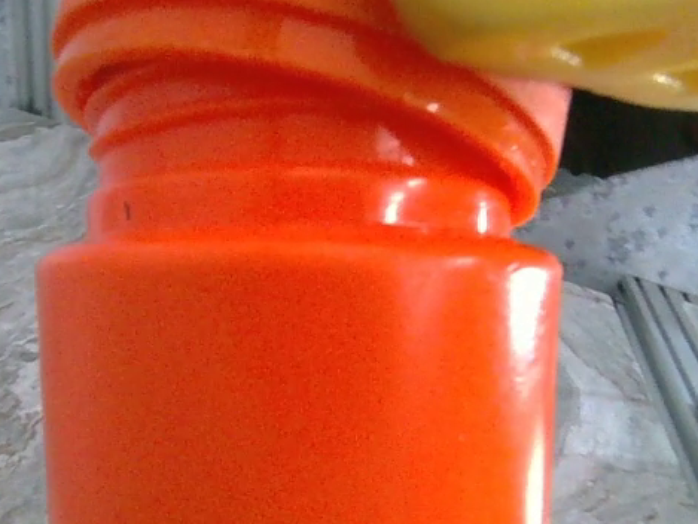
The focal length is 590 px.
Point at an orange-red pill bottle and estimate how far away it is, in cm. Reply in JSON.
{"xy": [299, 399], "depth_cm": 4.7}
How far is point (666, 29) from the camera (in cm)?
3.5
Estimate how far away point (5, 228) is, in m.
0.476
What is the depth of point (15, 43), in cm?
63.2
